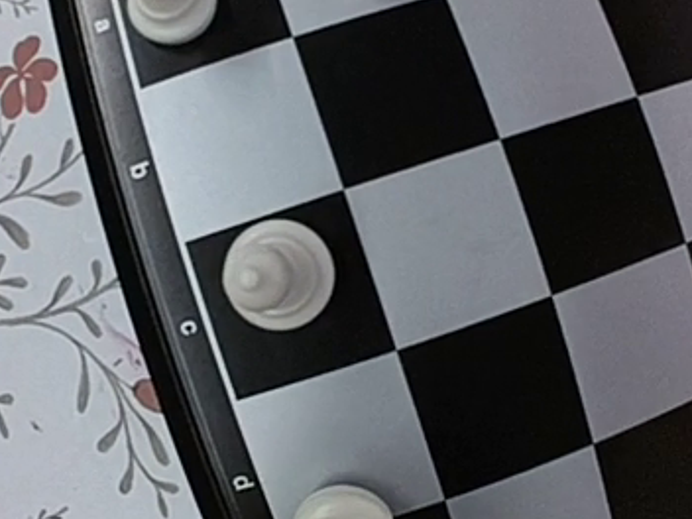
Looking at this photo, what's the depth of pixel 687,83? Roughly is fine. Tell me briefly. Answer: From the lens, pixel 687,83 is about 5 in away.
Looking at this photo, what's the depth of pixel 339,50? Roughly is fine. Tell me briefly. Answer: From the lens, pixel 339,50 is about 5 in away.
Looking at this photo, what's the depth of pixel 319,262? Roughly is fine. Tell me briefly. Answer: From the lens, pixel 319,262 is about 5 in away.
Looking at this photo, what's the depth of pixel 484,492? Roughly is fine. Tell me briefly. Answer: From the lens, pixel 484,492 is about 5 in away.
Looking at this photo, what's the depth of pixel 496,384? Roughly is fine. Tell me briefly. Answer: From the lens, pixel 496,384 is about 5 in away.
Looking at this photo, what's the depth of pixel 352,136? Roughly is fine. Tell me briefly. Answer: From the lens, pixel 352,136 is about 5 in away.
